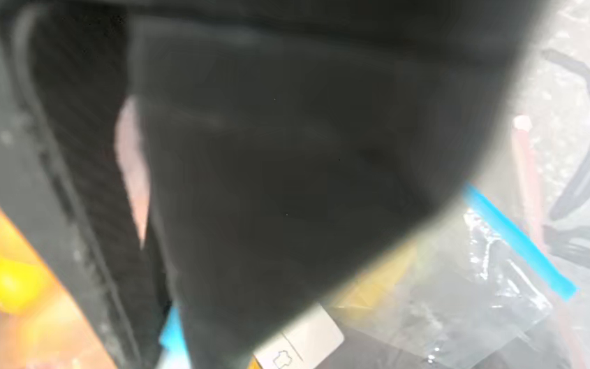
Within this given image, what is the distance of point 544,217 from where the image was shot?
0.64 metres

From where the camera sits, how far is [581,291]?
63.0 centimetres

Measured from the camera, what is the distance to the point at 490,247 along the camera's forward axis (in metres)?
0.38

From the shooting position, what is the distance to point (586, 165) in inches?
23.28

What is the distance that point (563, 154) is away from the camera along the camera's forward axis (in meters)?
0.60

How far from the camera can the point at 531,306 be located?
1.218ft

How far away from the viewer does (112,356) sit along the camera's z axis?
0.256 ft
